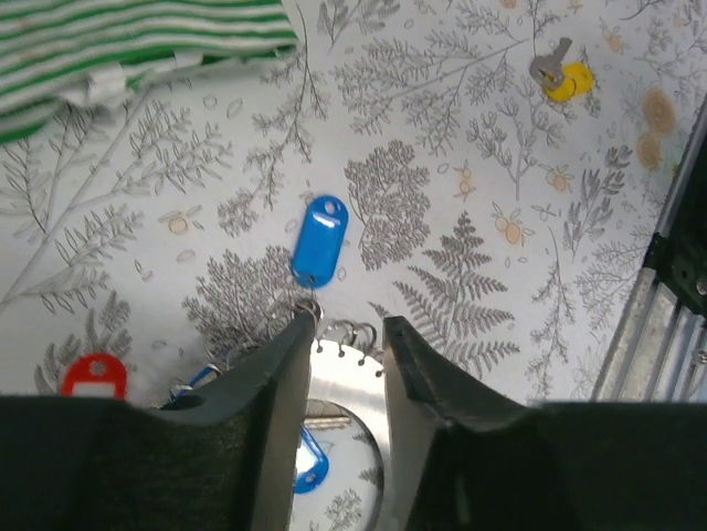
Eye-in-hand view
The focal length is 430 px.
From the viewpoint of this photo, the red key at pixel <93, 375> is 17.2 cm away.
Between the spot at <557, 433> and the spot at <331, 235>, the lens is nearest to the spot at <557, 433>.
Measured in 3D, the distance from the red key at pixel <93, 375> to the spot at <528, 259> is 24.1 cm.
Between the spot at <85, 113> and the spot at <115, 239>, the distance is 5.6 cm.
